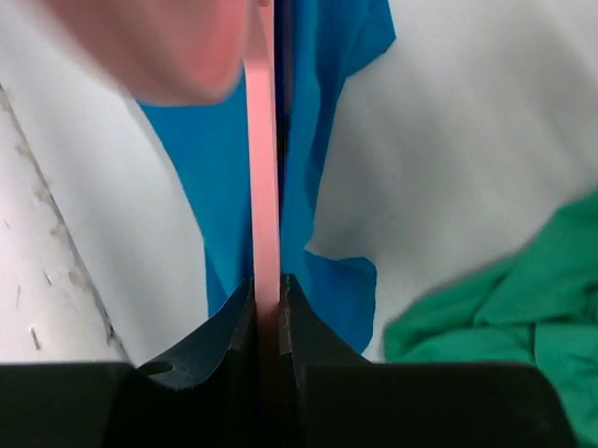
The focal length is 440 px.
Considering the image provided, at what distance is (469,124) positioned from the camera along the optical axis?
373mm

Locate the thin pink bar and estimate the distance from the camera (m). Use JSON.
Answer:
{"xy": [262, 171], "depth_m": 0.121}

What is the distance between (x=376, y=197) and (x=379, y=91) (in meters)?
0.09

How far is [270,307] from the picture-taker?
0.364 feet

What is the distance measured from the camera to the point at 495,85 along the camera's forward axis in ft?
1.25

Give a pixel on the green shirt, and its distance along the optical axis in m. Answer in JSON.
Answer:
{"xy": [527, 313], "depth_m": 0.330}

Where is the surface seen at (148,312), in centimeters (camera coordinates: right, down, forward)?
(-11.9, 7.0, 33.8)

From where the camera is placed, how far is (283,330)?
0.311 feet

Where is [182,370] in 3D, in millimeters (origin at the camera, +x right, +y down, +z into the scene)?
(-19, 24, 69)

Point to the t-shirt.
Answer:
[329, 72]

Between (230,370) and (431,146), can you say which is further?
(431,146)

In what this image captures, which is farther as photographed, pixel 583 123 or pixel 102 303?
pixel 583 123

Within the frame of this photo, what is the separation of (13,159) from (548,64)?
1.526ft

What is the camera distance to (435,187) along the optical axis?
0.36 metres

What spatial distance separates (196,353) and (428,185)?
0.31 meters

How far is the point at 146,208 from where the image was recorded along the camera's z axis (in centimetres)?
35.1

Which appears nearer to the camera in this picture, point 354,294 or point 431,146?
point 354,294

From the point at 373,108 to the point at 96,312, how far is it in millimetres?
282

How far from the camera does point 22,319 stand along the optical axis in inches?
13.02

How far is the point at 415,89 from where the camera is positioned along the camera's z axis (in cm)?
37.6
